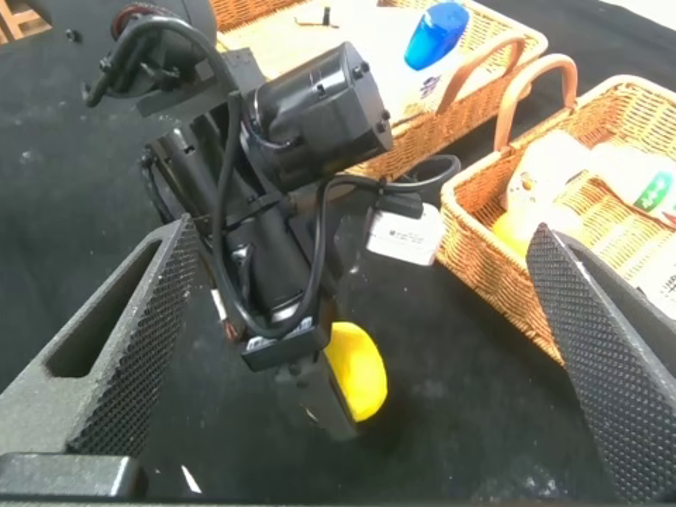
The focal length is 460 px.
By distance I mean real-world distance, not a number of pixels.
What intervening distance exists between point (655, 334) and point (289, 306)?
0.634 ft

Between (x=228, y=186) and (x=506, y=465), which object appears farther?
(x=506, y=465)

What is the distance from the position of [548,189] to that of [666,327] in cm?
34.5

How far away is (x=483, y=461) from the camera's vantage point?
1.046 ft

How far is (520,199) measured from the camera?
0.428 meters

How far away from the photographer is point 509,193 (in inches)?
17.36

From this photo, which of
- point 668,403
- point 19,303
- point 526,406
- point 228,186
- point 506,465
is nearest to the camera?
point 668,403

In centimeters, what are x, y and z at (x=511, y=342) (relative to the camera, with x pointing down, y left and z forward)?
(7.4, -14.3, 37.7)

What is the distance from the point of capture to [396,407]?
342 millimetres

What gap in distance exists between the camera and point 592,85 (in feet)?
1.962

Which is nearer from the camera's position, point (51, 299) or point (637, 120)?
point (51, 299)

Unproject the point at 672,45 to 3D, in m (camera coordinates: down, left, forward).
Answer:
(-0.296, -0.477, 0.658)

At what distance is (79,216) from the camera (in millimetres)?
457

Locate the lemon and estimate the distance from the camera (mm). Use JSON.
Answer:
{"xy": [361, 369], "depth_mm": 301}

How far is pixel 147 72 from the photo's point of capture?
0.727ft

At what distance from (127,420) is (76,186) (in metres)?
0.476

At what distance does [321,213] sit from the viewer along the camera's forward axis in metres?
0.233

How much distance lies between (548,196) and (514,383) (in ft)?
0.543
